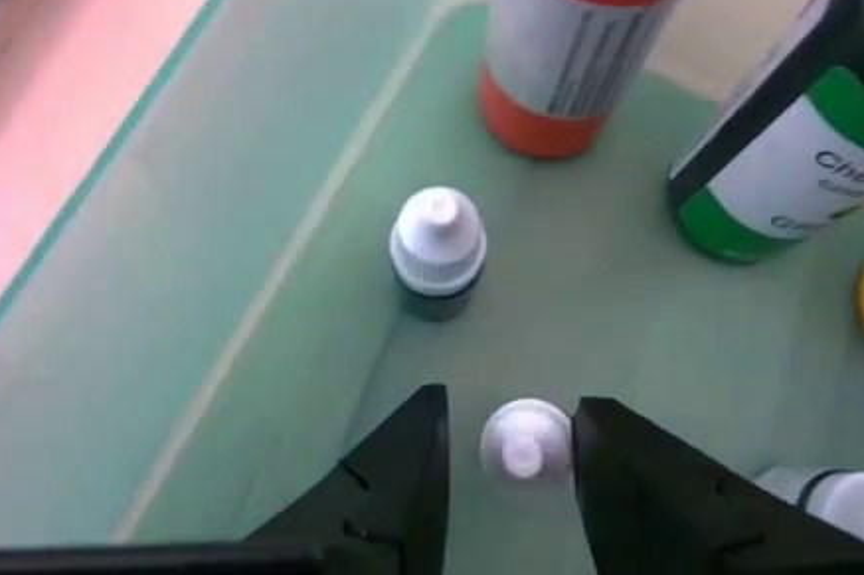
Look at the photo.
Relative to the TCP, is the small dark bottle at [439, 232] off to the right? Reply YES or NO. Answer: NO.
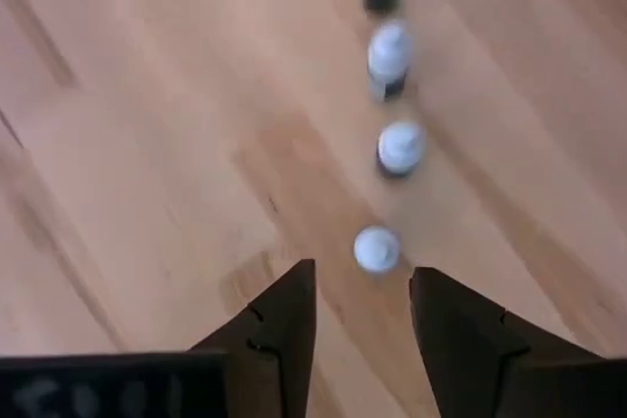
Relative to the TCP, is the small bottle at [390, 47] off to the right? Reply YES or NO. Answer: YES.
